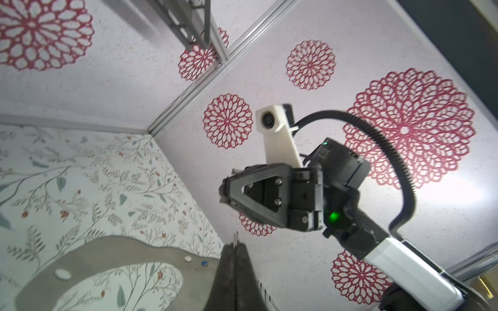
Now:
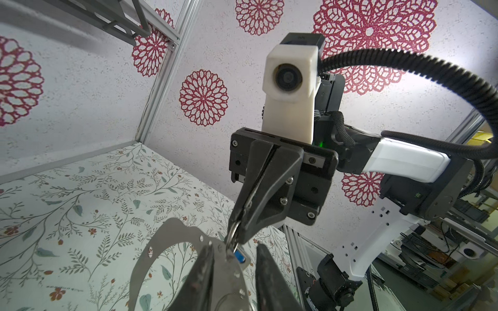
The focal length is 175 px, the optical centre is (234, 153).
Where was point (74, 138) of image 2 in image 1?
[91, 106]
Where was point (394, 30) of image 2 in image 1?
[428, 139]
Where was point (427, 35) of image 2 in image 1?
[458, 157]
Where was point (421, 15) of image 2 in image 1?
[457, 137]
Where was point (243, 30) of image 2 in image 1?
[288, 78]
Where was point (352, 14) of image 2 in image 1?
[393, 108]
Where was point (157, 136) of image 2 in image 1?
[169, 136]
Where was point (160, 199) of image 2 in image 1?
[147, 204]
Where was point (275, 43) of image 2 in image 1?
[313, 101]
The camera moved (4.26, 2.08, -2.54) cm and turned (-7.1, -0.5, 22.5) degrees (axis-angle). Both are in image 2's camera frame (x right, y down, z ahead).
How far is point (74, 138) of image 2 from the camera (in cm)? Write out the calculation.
In image 1: (91, 106)
Lens distortion: small
With the camera's turn undone = (91, 106) rotated by (7.1, 0.5, -22.5) degrees = (79, 143)
Shift in x = 79 - 74 = 5 px, too small to triangulate
Estimated depth ≈ 49.6 cm
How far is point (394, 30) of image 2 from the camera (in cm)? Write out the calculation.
In image 1: (428, 139)
Lens distortion: small, but non-square pixels can throw off triangulation
Estimated depth ≈ 57.2 cm
